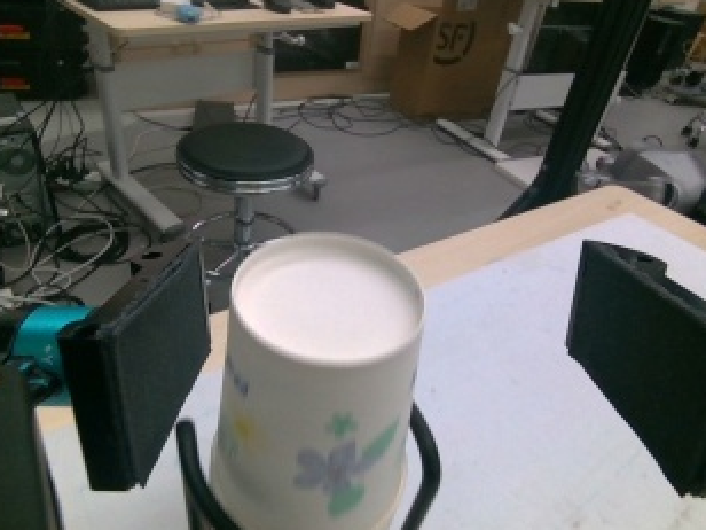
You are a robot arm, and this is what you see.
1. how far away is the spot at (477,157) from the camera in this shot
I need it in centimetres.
232.2cm
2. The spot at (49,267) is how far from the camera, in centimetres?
136.4cm
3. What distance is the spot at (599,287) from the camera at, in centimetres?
9.6cm
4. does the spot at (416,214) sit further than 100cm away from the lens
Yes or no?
yes
